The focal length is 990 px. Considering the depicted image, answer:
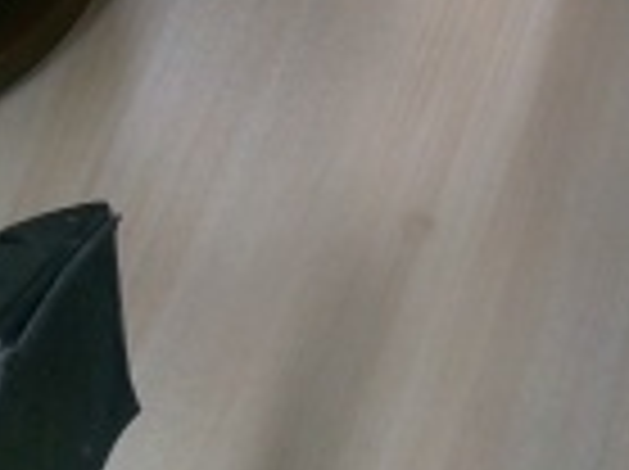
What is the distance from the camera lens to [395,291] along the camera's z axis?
179mm

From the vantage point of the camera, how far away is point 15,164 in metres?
0.184

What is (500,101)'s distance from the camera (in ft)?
0.634

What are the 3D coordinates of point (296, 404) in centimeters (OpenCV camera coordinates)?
(-0.3, 2.9, 17.2)

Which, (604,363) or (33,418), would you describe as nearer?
(33,418)

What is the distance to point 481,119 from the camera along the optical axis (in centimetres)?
19.2

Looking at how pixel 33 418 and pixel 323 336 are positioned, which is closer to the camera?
pixel 33 418

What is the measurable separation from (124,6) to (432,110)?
64mm

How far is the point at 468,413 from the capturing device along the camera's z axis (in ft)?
0.567

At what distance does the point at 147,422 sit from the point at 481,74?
9.2 centimetres

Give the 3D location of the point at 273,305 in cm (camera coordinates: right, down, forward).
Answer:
(-0.7, 1.2, 17.8)

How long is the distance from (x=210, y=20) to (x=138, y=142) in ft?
0.097

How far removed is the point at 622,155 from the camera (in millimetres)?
191

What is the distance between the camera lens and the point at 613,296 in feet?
0.594

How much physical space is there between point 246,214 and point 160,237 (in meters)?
0.016

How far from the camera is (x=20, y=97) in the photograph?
188 mm

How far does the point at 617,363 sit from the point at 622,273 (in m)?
0.018

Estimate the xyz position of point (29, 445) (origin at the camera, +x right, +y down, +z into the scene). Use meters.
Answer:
(-0.022, 0.017, 0.081)

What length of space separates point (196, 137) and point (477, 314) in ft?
0.203

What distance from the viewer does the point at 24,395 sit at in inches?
3.12
